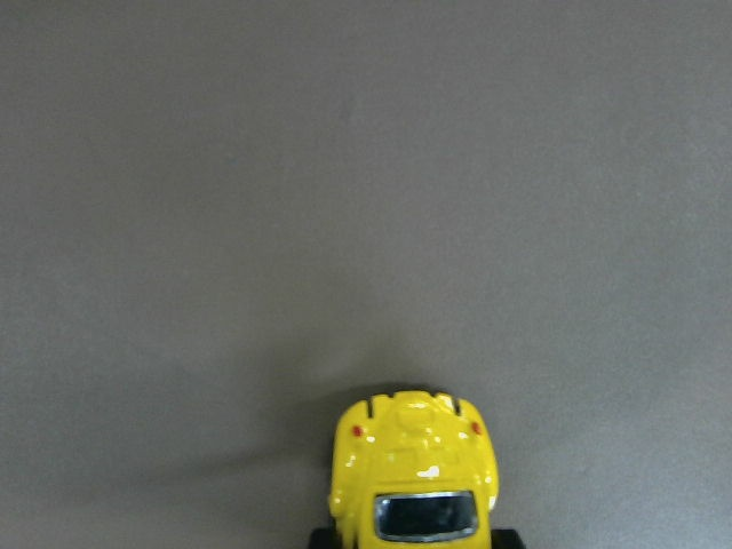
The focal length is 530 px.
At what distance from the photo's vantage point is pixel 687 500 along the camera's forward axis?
0.181 meters

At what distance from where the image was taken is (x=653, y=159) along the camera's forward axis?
145mm

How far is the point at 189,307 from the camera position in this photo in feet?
0.473

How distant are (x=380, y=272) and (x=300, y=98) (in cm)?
5.0

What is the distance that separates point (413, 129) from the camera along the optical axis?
13.6 cm

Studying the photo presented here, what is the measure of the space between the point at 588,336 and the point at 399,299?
0.059m

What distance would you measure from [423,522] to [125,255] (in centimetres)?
10.1

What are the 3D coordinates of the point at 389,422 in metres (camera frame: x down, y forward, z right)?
(0.039, 0.139, 0.006)

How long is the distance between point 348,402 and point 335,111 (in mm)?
83

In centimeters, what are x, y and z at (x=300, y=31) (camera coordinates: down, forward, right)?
(-5.8, 12.7, -1.6)

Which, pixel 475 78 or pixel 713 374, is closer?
pixel 475 78

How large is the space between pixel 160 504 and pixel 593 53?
0.582 ft

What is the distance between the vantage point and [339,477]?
0.138m

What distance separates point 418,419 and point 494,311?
3.9cm

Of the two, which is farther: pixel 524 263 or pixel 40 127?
pixel 524 263

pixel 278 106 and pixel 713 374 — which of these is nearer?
pixel 278 106

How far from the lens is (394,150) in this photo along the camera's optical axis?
137mm

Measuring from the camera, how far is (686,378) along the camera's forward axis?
0.167 metres

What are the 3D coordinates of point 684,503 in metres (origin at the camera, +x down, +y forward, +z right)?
(0.080, 0.182, 0.109)

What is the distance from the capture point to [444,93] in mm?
135

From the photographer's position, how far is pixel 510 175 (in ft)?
0.467
